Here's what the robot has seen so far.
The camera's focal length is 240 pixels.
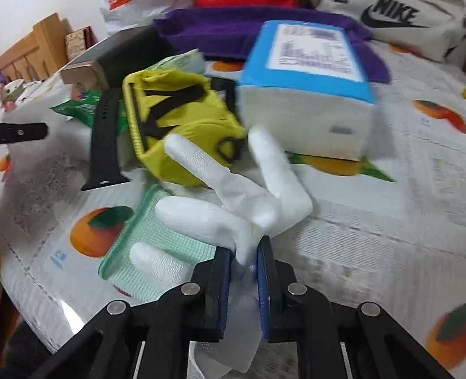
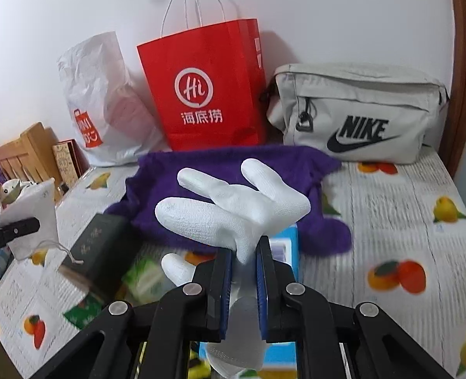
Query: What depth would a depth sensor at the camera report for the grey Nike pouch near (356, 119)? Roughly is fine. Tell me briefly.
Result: Somewhere near 37 centimeters.
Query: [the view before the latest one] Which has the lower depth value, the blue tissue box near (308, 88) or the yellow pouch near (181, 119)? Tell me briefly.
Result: I'd say the blue tissue box.
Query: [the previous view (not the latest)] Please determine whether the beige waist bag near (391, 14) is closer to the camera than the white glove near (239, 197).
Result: nope
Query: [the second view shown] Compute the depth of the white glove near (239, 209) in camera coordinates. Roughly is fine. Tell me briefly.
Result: It's 13 centimeters away.
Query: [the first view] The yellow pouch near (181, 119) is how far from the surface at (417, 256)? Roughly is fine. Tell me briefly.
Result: ~18 centimeters
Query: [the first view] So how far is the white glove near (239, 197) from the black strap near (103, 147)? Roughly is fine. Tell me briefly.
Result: My estimate is 10 centimeters.
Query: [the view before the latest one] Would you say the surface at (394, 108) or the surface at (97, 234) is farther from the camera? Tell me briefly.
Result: I'd go with the surface at (394, 108).
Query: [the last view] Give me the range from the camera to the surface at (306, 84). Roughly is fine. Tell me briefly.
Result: Approximately 38 centimeters.
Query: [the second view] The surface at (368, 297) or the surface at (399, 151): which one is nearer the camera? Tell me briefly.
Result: It's the surface at (368, 297).
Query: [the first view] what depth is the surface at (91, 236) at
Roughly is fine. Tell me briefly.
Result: It's 14 centimeters away.
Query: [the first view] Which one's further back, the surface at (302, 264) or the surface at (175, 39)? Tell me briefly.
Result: The surface at (175, 39) is deeper.
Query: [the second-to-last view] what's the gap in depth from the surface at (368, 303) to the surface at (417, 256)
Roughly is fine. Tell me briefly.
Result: Looks like 5 centimeters.
